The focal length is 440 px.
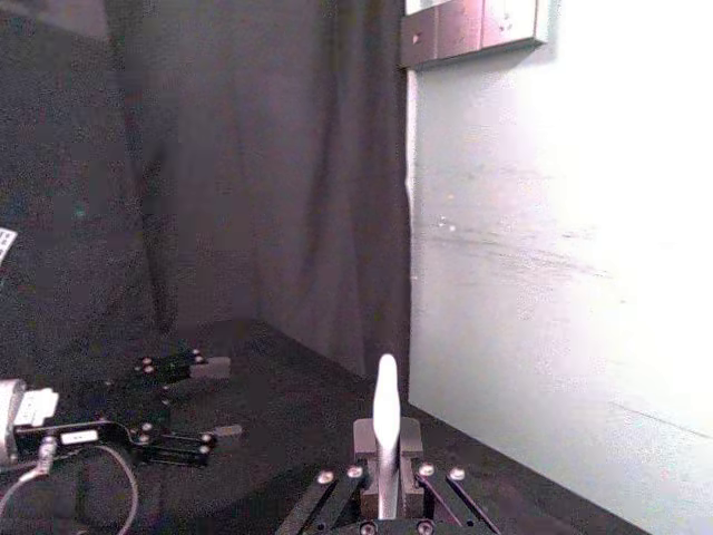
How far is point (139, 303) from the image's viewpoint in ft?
2.503

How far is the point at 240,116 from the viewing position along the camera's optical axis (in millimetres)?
771

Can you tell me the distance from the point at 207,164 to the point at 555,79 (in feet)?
1.908

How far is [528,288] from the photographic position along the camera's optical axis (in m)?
0.743

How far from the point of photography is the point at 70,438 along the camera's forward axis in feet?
1.030

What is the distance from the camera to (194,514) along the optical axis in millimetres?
379

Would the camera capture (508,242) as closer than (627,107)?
No

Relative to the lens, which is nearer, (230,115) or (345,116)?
(230,115)

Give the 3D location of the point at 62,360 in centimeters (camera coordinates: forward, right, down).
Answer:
(69.8, -47.0, 14.8)

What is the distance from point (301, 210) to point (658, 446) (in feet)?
2.296

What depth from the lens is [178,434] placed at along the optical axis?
32.7 cm

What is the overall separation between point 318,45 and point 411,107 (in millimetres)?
211

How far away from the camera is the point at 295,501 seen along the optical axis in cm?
39.9

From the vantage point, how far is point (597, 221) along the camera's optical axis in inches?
25.34

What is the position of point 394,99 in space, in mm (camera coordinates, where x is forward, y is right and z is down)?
(841, 75, -324)

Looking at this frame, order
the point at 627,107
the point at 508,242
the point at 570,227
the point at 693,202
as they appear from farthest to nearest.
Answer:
the point at 508,242 > the point at 570,227 > the point at 627,107 > the point at 693,202

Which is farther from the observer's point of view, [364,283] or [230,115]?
[364,283]

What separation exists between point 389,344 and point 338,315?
125 mm

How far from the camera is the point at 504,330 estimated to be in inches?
31.14

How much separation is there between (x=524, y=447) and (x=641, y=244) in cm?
41.8

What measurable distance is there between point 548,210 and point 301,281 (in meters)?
0.481

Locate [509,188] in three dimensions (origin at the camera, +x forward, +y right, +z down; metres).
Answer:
(0.742, 0.261, -0.135)

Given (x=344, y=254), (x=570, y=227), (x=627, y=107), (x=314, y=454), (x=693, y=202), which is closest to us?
(x=314, y=454)
